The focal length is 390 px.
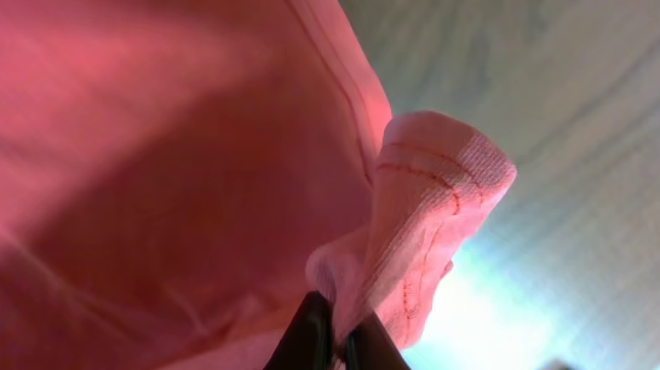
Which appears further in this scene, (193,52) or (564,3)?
(564,3)

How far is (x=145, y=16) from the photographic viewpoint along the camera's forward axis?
14.8 centimetres

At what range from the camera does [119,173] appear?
17.1 cm

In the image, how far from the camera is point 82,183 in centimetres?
16.9

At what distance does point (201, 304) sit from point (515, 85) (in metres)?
0.187

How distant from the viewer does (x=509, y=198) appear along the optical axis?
0.691 feet

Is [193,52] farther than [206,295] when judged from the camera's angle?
No

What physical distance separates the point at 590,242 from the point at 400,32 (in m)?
0.172

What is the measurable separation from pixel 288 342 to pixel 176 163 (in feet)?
0.417

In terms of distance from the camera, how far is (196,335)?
198mm

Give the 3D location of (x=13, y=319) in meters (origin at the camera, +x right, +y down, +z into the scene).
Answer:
(-0.148, 0.063, 0.185)

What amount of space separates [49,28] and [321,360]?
15.7cm

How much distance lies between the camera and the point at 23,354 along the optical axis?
0.626 feet

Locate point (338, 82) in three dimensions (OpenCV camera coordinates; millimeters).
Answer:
(4, -44, 169)

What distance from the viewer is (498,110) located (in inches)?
7.50

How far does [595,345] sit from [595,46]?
202 millimetres

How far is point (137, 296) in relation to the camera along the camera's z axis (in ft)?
0.626

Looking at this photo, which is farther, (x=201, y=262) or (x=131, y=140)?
(x=201, y=262)

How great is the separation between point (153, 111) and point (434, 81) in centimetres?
12.4

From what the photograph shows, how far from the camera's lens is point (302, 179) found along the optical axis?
0.182 m

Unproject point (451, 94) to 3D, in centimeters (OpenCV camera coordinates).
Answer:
(5.7, -4.3, 18.4)
